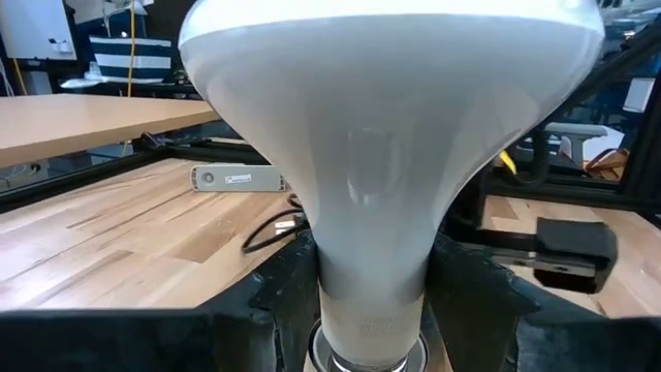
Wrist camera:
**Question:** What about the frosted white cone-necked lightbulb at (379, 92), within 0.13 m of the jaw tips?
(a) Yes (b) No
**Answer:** a

